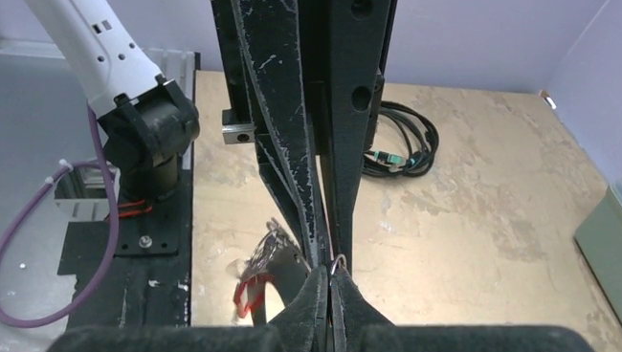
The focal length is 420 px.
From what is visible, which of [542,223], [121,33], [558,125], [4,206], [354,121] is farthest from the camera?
[558,125]

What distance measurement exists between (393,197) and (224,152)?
0.820 ft

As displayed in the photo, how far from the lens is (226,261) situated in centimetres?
48.3

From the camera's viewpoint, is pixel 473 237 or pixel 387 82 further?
pixel 387 82

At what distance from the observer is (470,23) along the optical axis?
2.467ft

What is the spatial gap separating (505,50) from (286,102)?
0.80 meters

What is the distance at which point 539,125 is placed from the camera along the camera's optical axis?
0.79m

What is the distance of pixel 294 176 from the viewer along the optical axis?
16.0cm

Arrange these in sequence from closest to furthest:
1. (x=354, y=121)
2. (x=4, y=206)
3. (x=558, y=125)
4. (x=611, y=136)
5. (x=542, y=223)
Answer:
1. (x=354, y=121)
2. (x=4, y=206)
3. (x=542, y=223)
4. (x=611, y=136)
5. (x=558, y=125)

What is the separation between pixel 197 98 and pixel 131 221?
25.2cm

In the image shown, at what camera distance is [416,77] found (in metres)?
0.82

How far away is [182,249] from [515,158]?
1.858ft

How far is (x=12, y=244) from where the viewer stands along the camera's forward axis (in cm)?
44.7

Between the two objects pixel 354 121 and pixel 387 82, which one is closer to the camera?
pixel 354 121

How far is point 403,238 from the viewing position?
0.55 m

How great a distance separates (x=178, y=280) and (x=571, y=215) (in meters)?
0.59

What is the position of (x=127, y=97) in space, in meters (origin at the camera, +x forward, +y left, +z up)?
(0.407, 0.174, 0.075)

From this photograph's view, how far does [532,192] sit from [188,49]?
621mm

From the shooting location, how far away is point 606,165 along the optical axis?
736 millimetres

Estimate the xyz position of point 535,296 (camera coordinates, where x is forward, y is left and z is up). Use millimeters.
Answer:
(522, -295, -158)

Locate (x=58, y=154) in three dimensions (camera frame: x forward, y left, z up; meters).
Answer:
(0.535, 0.314, 0.027)

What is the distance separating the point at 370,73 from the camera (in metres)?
0.15

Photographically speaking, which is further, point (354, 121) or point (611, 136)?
point (611, 136)
